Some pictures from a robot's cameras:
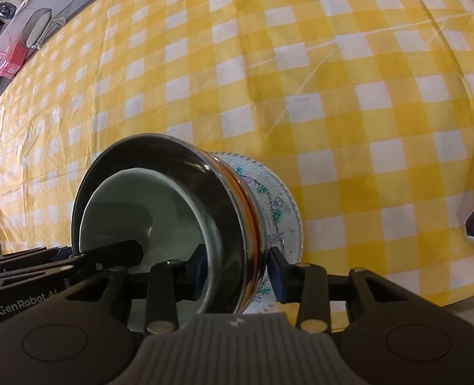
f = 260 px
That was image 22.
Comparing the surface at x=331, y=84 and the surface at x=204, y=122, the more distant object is the surface at x=204, y=122.
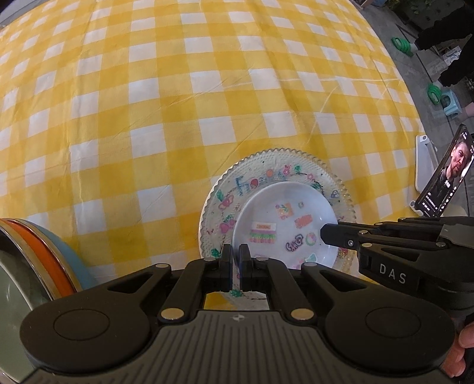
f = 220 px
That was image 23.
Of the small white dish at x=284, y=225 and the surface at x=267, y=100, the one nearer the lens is the small white dish at x=284, y=225.
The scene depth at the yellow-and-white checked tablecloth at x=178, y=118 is 191mm.
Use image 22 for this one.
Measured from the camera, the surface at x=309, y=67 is 221mm away.
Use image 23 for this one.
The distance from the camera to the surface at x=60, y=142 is 159mm.
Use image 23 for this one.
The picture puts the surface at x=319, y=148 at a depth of 223mm.
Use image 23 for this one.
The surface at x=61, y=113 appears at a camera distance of 161mm.
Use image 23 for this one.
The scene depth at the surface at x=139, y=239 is 171mm.
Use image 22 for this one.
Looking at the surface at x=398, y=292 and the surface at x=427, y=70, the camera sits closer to the surface at x=398, y=292.
